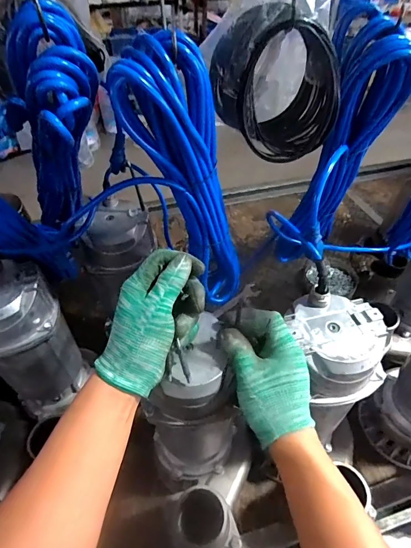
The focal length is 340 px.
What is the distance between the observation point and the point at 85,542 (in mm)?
276

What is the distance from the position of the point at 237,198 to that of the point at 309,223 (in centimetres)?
92.1

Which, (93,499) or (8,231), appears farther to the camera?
(8,231)

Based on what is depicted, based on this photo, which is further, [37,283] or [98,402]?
[37,283]

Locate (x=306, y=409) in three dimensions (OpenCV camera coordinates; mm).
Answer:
(100, 135, 337)

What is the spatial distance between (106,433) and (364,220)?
1.150 m

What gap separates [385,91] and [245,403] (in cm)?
36.7

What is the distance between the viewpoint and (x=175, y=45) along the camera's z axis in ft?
0.901

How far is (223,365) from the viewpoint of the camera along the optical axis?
0.374m

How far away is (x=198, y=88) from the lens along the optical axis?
31.4 centimetres

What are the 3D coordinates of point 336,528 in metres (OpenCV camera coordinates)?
(0.111, 0.216, 0.287)

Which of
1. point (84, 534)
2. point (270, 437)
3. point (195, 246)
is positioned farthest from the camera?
point (195, 246)

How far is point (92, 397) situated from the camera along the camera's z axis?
30.1cm

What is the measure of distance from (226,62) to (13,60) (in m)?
0.190

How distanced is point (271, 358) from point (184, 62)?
0.950 feet

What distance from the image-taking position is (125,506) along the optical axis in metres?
0.603

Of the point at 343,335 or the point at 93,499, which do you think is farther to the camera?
the point at 343,335

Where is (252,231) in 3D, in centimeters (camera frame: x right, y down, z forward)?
(15.7, -14.2, 113.9)

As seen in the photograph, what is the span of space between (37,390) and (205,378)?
366mm

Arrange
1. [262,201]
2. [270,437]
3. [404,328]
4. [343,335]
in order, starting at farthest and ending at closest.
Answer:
1. [262,201]
2. [404,328]
3. [343,335]
4. [270,437]

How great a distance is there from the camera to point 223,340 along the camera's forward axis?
36.9cm

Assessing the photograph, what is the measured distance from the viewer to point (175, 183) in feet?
1.255

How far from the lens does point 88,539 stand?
281 millimetres
